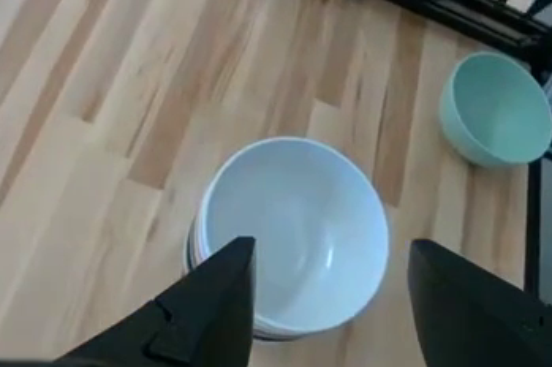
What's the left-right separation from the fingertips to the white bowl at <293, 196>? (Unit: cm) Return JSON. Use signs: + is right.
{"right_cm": -1.2}

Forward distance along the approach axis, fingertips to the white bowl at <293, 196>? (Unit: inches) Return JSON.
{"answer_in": 12.2}

